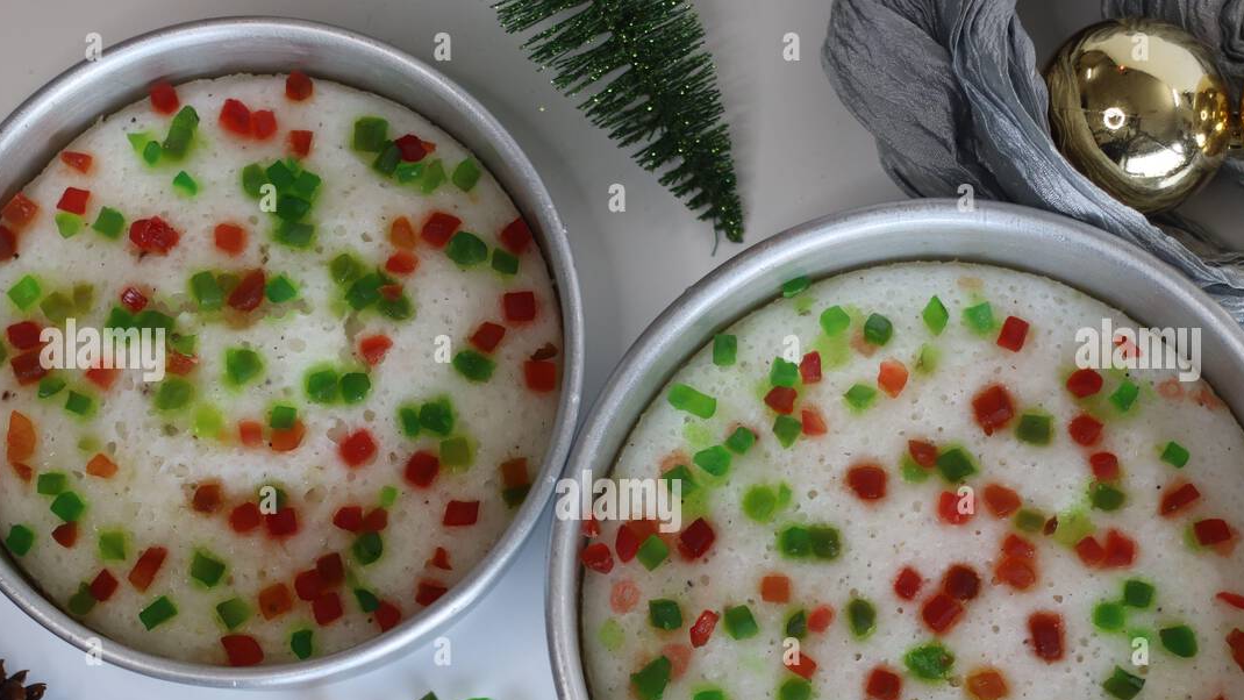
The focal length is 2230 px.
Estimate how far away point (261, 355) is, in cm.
55.4
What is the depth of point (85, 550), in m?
0.556
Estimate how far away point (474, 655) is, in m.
0.569
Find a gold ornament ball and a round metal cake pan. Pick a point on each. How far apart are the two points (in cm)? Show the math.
Gold ornament ball: at (1138, 111), depth ≈ 53.3 cm
Round metal cake pan: at (1121, 292), depth ≈ 53.8 cm
Gap in the image plane ≈ 4.3 cm
Depth gap = 53.8 − 53.3 = 0.5 cm
Total distance = √(gap in the image plane² + depth gap²) = √(4.3² + 0.5²) = 4.3 cm
